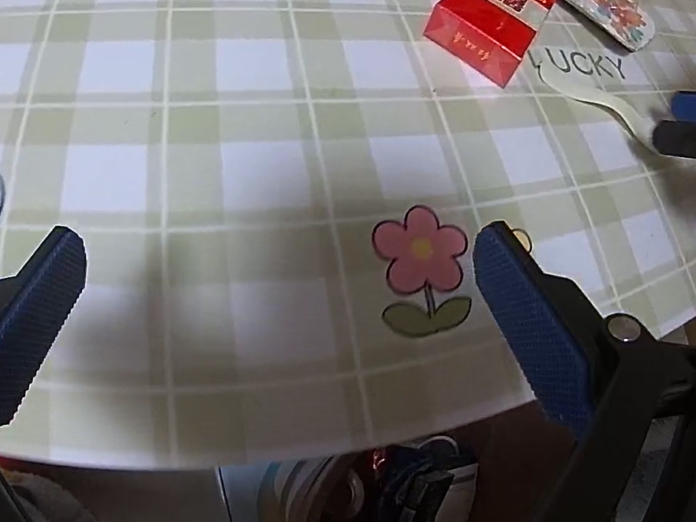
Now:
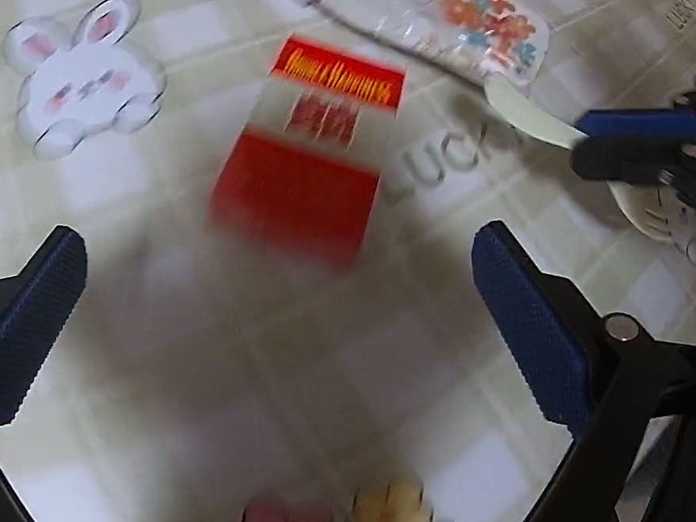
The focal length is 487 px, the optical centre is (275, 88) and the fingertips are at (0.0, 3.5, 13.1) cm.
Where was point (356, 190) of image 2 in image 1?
[520, 34]
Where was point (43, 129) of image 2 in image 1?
out of view
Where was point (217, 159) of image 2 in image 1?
[429, 5]
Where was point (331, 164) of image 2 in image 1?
[508, 15]
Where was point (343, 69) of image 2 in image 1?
out of view
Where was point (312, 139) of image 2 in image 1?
[498, 1]
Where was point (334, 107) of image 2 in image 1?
out of view
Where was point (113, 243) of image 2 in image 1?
[356, 23]
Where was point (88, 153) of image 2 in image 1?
out of view
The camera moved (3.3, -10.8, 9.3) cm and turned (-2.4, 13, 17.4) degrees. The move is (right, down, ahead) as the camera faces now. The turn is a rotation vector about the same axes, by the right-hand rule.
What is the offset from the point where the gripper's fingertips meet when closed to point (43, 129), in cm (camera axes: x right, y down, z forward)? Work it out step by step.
Same point in image 1: out of view, so can't triangulate
Depth by eye ≈ 20.1 cm
Right of the camera ≈ -10.5 cm
Down from the camera ≈ 1.8 cm
From the fingertips = (right, down, depth) − fingertips = (-10.5, 1.8, 20.1) − (0.0, 3.5, 13.1) = (-10.5, -1.7, 7.0) cm
If I closed now, would that point be between the fingertips? no
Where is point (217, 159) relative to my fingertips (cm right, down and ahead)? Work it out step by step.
Same point in image 1: (429, 5)
Lens distortion: small
With the camera's turn undone = (429, 5) rotated by (2.4, -13, -17.4) degrees = (283, -37)
Shift in y = -37 − 159 = -196 px
Pixels from centre = -37 − 88 = -125 px
Depth = (focal length × move down − pixels from centre × move ahead) ÷ shift = (487 × (-10.8) − (-125) × 9.3) ÷ (-196) = (-5259.6 − (-1162.5)) ÷ (-196) = -4097.1 ÷ (-196) = 20.9 cm
Right of the camera = (x − centre x) × depth ÷ focal length = (217 − 275) × 20.9 ÷ 487 = -2.5 cm
Down from the camera = (y − centre y) × depth ÷ focal length = (159 − 88) × 20.9 ÷ 487 = 3.0 cm
From the fingertips = (right, down, depth) − fingertips = (-2.5, 3.0, 20.9) − (0.0, 3.5, 13.1) = (-2.5, -0.5, 7.8) cm
If I closed now, would that point be between the fingertips? no
